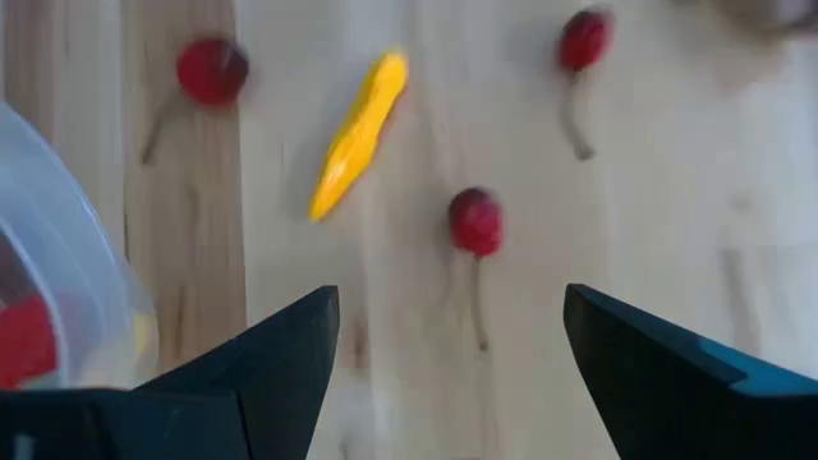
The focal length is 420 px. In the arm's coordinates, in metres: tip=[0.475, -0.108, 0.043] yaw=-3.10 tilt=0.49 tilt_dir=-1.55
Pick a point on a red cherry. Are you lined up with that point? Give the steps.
Red cherry: at (476, 212)
Going straight down, the gripper lands at: (445, 299)
Offset right in the picture ≈ 0.009 m
Offset up in the picture ≈ 0.029 m
Picture right, in the arm's axes = (cos(yaw), sin(yaw)) = (cos(-3.10), sin(-3.10)) = (-0.999, -0.042)
Picture up, in the arm's axes = (-sin(yaw), cos(yaw)) = (0.042, -0.999)
Move = offset right × picture right + offset up × picture up = 0.009 × (-0.999, -0.042) + 0.029 × (0.042, -0.999) = (-0.008, -0.029) m
Goal = tip + move = (0.475, -0.108) + (-0.008, -0.029) = (0.467, -0.137) m
Length of the move = √((-0.008)² + (-0.029)²) = 0.030 m
Lined up (within 0.02 m)? 0.030 ≥ 0.02, so no
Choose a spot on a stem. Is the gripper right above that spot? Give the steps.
Stem: at (583, 151)
Going straight down, the gripper lands at: (445, 299)
Offset right in the picture ≈ 0.051 m
Offset up in the picture ≈ 0.055 m
Picture right, in the arm's axes = (cos(yaw), sin(yaw)) = (cos(-3.10), sin(-3.10)) = (-0.999, -0.042)
Picture up, in the arm's axes = (-sin(yaw), cos(yaw)) = (0.042, -0.999)
Move = offset right × picture right + offset up × picture up = 0.051 × (-0.999, -0.042) + 0.055 × (0.042, -0.999) = (-0.049, -0.057) m
Goal = tip + move = (0.475, -0.108) + (-0.049, -0.057) = (0.426, -0.165) m
Length of the move = √((-0.049)² + (-0.057)²) = 0.075 m
Lined up (within 0.02 m)? 0.075 ≥ 0.02, so no
